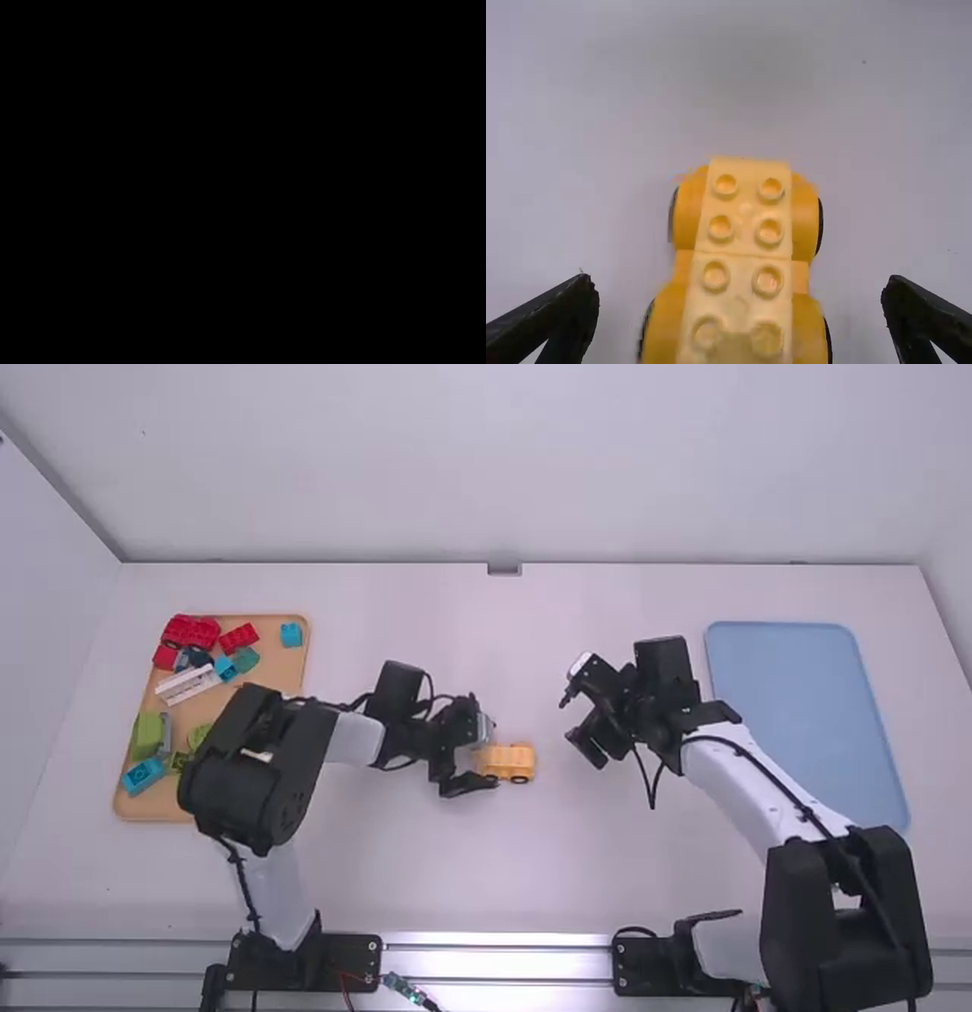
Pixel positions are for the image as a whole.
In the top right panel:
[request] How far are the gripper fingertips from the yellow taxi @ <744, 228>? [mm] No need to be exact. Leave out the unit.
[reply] 20
